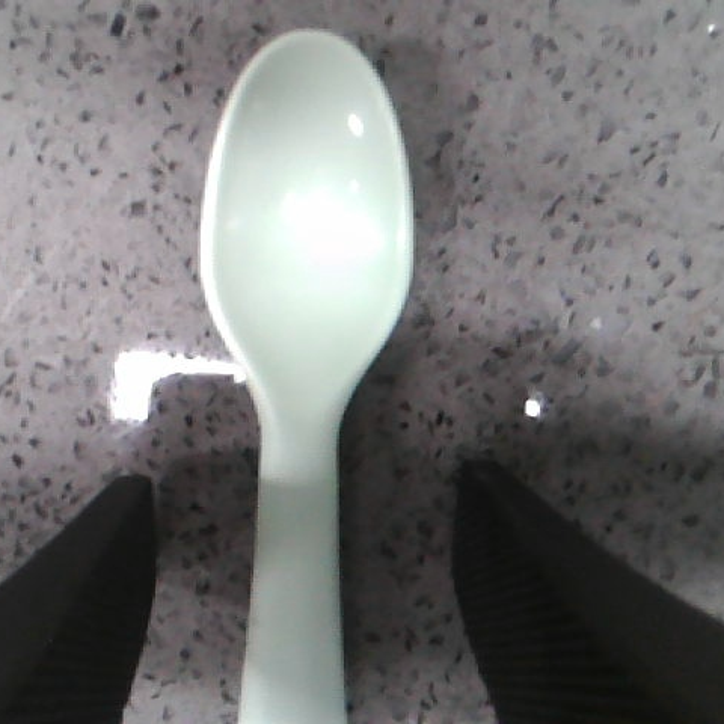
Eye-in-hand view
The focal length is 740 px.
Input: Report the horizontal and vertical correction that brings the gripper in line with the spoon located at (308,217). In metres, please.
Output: Shift 0.001 m right and 0.046 m up.
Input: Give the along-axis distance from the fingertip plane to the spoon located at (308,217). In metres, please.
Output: It's 0.013 m.
